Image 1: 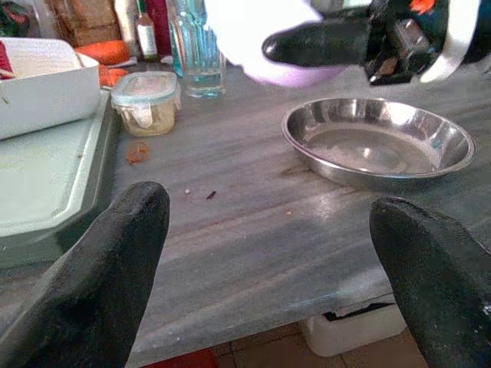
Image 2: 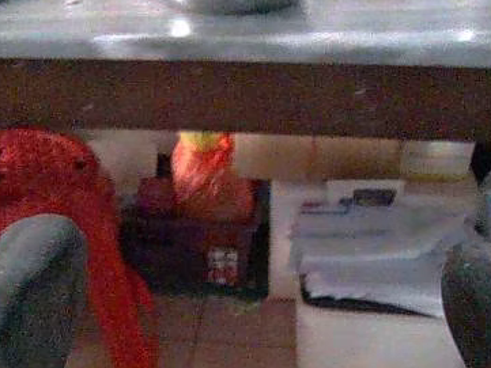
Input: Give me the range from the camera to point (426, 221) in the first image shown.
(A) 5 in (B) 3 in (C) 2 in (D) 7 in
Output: (B) 3 in
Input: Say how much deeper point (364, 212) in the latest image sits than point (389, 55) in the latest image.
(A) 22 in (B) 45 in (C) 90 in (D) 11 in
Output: (A) 22 in
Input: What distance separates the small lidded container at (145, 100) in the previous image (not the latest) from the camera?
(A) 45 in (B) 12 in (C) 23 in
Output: (B) 12 in
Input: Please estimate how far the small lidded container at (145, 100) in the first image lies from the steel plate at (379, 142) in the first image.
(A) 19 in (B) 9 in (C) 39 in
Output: (B) 9 in
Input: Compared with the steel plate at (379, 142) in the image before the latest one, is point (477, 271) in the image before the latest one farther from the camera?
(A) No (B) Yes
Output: (A) No
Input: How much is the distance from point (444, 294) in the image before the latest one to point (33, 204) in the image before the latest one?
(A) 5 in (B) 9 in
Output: (B) 9 in
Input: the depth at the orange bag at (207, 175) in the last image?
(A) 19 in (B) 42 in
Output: (B) 42 in
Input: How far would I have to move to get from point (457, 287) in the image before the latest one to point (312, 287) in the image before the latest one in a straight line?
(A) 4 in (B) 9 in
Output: (A) 4 in
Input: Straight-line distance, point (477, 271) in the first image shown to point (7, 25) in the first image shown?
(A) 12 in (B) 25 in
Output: (B) 25 in
